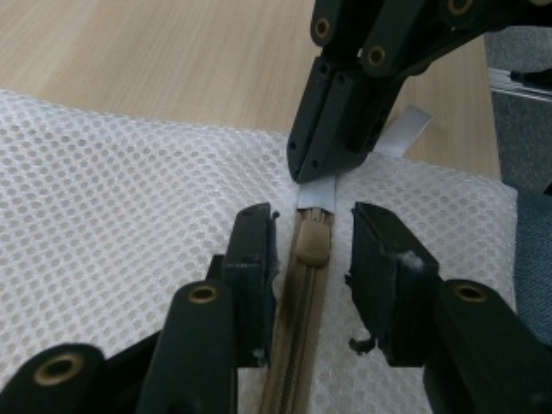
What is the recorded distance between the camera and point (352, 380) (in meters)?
0.105

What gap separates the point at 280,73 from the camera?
0.171 m

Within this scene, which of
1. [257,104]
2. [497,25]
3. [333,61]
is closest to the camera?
[497,25]

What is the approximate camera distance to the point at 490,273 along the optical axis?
10.5cm

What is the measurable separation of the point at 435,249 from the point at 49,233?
0.124m

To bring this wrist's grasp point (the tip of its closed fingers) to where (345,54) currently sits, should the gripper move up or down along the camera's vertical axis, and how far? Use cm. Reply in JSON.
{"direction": "up", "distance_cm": 5.2}

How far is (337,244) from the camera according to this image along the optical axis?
0.113 metres

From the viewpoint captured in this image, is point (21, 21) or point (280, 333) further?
point (21, 21)

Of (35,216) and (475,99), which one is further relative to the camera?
(475,99)

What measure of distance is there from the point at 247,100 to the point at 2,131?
0.092m

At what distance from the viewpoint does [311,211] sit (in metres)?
0.120

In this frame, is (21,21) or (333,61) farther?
(21,21)

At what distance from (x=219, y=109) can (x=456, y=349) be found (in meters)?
0.129

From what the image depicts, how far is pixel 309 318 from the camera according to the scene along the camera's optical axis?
0.371 ft

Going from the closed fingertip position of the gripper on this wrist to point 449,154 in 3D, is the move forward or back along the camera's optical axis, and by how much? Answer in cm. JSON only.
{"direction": "forward", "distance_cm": 3.4}

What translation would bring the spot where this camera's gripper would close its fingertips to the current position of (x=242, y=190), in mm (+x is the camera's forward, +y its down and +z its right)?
(18, -13, -23)

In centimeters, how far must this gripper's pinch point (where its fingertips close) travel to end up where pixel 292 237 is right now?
1.1

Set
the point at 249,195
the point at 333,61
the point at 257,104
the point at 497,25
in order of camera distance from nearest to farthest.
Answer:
the point at 497,25
the point at 333,61
the point at 249,195
the point at 257,104

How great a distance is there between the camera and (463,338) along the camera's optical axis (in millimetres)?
55

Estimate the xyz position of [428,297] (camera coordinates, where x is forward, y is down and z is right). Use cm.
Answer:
(6.9, 1.7, 2.8)

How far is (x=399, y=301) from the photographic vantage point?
6.9 cm

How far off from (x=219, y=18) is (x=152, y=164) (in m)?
0.095

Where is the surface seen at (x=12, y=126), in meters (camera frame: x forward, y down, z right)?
(0.138, -0.029, -0.096)

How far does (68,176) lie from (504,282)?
0.146 m

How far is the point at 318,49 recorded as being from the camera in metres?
0.181

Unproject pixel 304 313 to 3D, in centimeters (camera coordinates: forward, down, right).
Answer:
(11.4, 3.2, 0.9)
